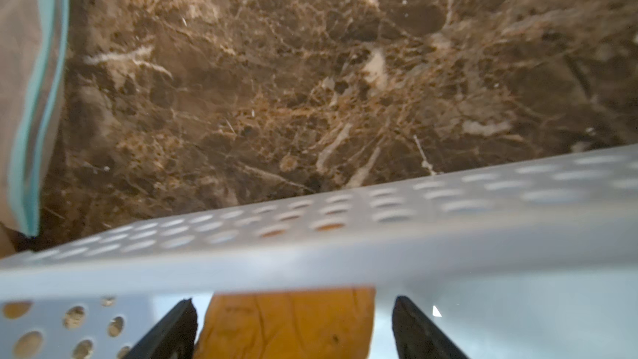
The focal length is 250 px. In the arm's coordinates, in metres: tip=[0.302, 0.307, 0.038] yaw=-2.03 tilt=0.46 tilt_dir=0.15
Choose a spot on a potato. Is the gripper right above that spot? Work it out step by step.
Potato: at (282, 341)
Going straight down, the gripper lands at: (295, 311)
Error right in the picture ~ 0.004 m
Error up in the picture ~ 0.010 m (measured parallel to the ground, though from here the point appears below the landing spot)
Picture right, in the arm's axes = (cos(yaw), sin(yaw)) = (cos(-2.03), sin(-2.03)) = (-0.443, -0.896)
Picture up, in the arm's axes = (-sin(yaw), cos(yaw)) = (0.896, -0.443)
Move = error right * picture right + error up * picture up = 0.004 * (-0.443, -0.896) + 0.010 * (0.896, -0.443) = (0.007, -0.008) m
Goal = tip + move = (0.302, 0.307) + (0.007, -0.008) = (0.309, 0.299) m
Length of the move = sqrt(0.007**2 + (-0.008)**2) = 0.011 m
Lined up (within 0.02 m)? 0.011 < 0.02, so yes
